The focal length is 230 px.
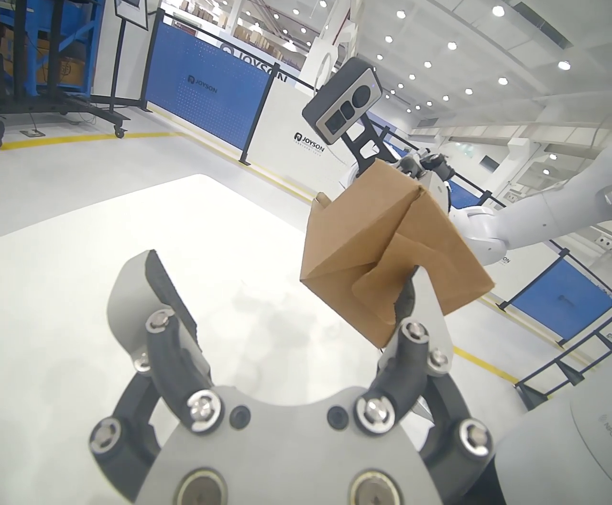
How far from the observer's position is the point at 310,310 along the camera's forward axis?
46.2 cm

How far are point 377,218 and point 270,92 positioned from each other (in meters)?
3.172

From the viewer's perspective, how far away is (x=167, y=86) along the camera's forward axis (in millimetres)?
2797

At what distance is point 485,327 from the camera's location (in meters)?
2.438

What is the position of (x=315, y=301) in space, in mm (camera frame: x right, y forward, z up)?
(49, 490, -96)

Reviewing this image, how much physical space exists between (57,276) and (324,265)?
0.340 m

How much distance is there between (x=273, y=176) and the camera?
3.101 metres

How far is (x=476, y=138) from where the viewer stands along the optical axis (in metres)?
4.943

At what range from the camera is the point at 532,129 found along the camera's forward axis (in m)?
4.077

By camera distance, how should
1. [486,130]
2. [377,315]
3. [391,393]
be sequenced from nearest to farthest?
[391,393]
[377,315]
[486,130]

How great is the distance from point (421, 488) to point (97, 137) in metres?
2.656

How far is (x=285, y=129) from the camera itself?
9.145 feet

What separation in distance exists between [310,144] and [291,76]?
0.768 meters

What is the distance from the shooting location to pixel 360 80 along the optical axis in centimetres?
18.6

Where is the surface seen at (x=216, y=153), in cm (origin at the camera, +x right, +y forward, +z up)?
(-97.7, 291.7, 133.2)

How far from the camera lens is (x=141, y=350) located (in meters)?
0.076

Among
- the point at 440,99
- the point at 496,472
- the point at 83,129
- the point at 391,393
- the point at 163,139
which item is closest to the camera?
the point at 391,393

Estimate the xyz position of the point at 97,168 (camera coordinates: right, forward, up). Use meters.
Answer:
(-1.349, 1.504, 0.611)

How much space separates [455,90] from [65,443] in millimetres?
7171

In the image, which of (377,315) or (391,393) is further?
(377,315)

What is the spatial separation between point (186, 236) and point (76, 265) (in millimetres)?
183

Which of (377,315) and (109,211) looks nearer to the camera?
(377,315)

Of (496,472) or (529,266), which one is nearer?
(496,472)
